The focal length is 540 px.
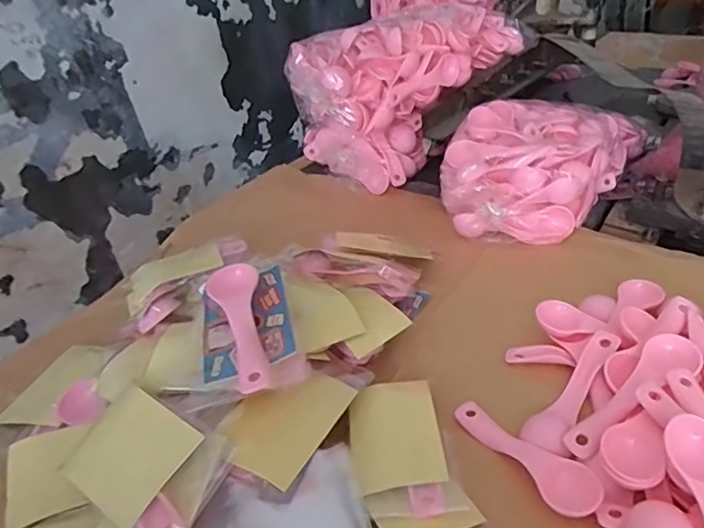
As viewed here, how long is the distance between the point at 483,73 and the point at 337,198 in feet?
0.825

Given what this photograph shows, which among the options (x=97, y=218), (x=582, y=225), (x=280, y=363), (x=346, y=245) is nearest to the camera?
(x=280, y=363)

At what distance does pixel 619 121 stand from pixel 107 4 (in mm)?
849

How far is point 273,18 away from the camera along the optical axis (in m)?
1.228

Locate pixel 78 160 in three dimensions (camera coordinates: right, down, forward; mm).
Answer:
(-467, -180, 998)

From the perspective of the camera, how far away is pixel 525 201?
527mm

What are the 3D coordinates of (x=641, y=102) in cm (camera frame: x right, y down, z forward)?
(49.1, -27.3, 85.1)

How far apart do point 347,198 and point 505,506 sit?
42.5 cm

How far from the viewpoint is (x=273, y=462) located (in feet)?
1.077

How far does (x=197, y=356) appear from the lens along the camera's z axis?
14.40 inches

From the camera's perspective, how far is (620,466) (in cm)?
29.7

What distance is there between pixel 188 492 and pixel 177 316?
0.149 metres

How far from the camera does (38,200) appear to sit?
969mm

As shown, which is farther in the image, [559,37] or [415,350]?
[559,37]

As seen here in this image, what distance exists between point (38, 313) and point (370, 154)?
0.712 meters

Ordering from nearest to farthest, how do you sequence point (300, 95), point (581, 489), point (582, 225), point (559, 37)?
point (581, 489), point (582, 225), point (300, 95), point (559, 37)

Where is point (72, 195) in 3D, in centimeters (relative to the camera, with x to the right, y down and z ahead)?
(-48.1, -12.1, 100.9)

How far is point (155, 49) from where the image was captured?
1.039 meters

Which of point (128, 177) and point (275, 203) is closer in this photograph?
point (275, 203)

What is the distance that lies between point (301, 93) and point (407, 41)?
139mm

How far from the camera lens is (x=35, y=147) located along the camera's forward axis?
937 mm

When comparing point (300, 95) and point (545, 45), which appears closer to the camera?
point (300, 95)

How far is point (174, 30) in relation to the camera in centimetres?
105.9
